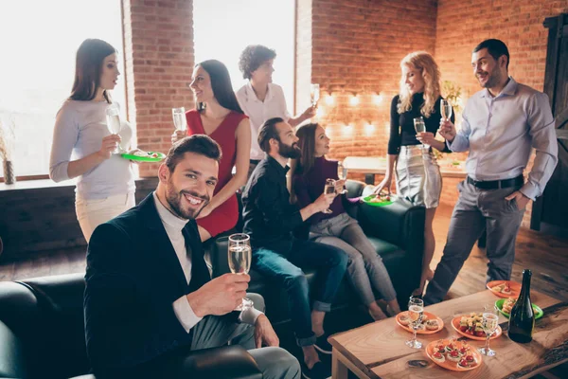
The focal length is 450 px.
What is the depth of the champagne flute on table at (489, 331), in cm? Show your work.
Opposite edges: (491, 311), (487, 356)
True size ≈ 18.8 cm
Size in the image = √((491 − 487)² + (356 − 311)²) = 45 px
Depth = focal length × true size / size in the image = 450 × 18.8 / 45 = 188.0 cm
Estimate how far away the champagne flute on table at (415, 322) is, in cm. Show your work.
Opposite edges: (416, 296), (414, 348)
True size ≈ 22.6 cm
Size in the image = √((416 − 414)² + (348 − 296)²) = 52 px
Depth = focal length × true size / size in the image = 450 × 22.6 / 52 = 195.6 cm
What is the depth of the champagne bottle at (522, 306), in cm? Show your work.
Opposite edges: (527, 268), (518, 342)
True size ≈ 32.6 cm
Size in the image = √((527 − 518)² + (342 − 268)²) = 75 px
Depth = focal length × true size / size in the image = 450 × 32.6 / 75 = 195.6 cm
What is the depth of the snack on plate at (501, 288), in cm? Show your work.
Opposite edges: (492, 287), (510, 289)
True size ≈ 9.7 cm
Size in the image = √((510 − 492)² + (289 − 287)²) = 18 px
Depth = focal length × true size / size in the image = 450 × 9.7 / 18 = 242.5 cm
